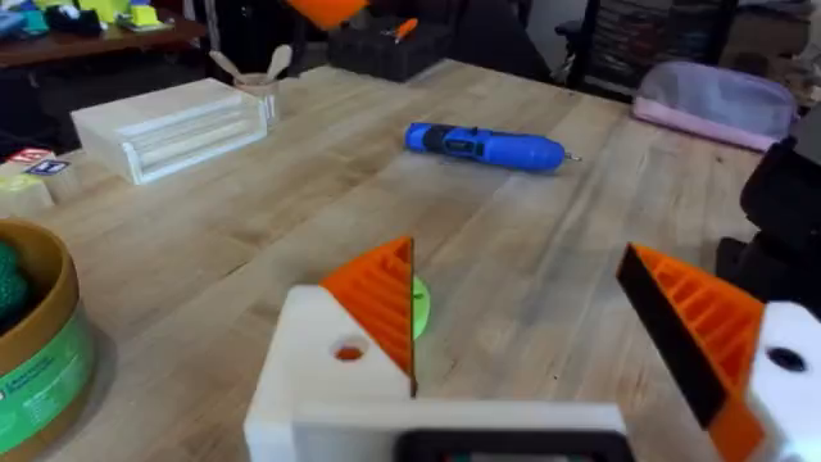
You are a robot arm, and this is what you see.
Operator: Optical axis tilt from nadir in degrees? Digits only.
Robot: 54
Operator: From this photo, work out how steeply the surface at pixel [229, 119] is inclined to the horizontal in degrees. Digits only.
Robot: 65
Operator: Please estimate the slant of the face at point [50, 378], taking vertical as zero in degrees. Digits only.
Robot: 5
